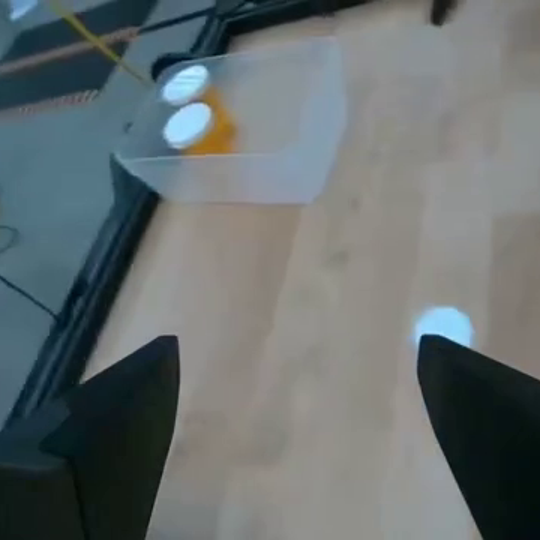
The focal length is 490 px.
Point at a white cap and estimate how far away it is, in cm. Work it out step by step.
Location: (188, 126)
Edges: (169, 145), (208, 105)
Size in pixels = √((208 - 169)² + (145 - 105)²) = 56 px
Real size ≈ 4.6 cm
Depth = focal length × real size / size in pixels = 490 × 4.6 / 56 = 40.2 cm
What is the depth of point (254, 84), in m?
0.44
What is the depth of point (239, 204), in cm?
42.4
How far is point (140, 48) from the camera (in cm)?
265.8
